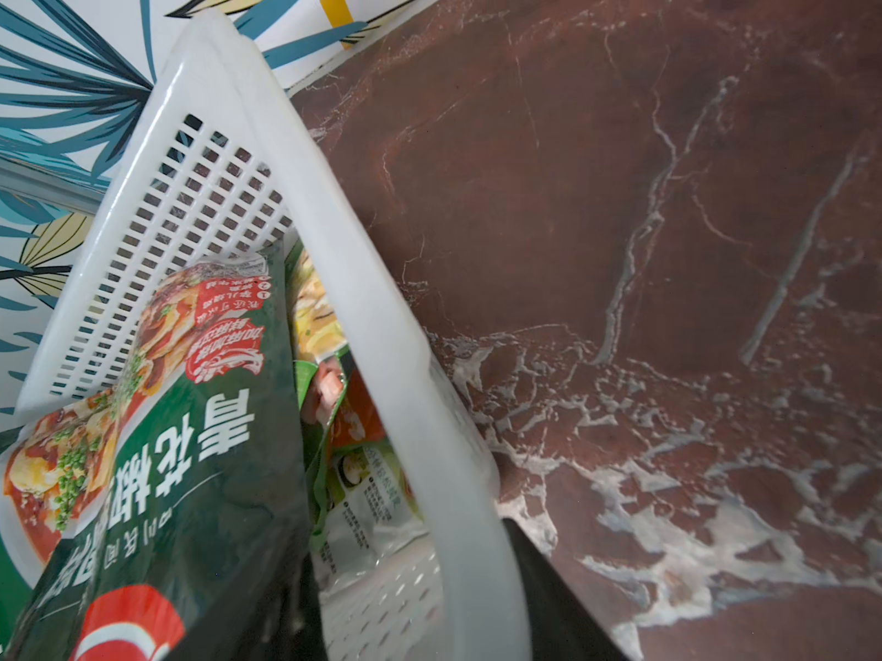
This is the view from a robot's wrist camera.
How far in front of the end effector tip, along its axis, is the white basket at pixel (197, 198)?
168 millimetres
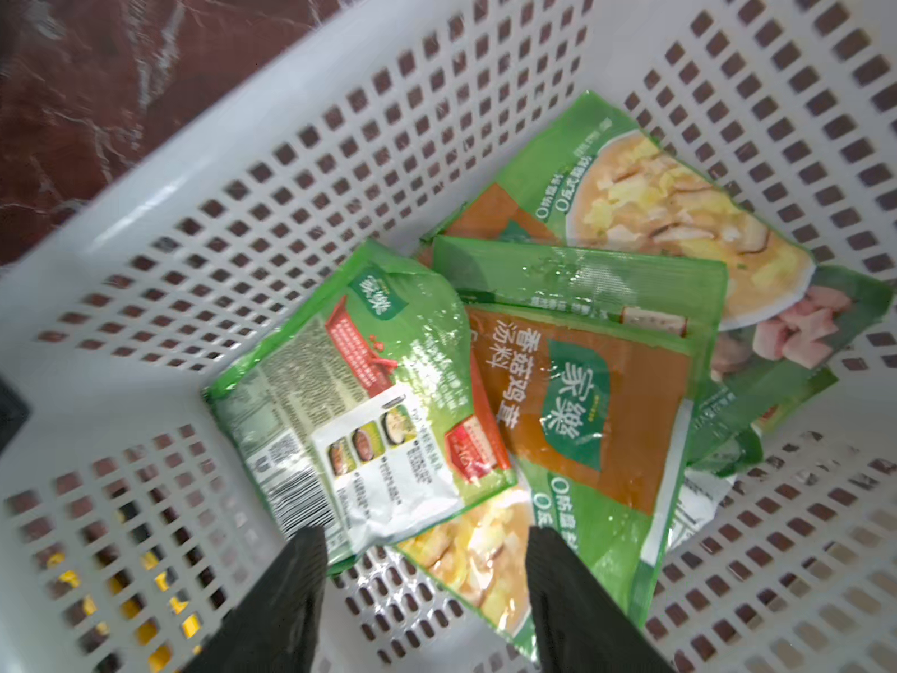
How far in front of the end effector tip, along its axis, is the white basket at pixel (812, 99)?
101 millimetres
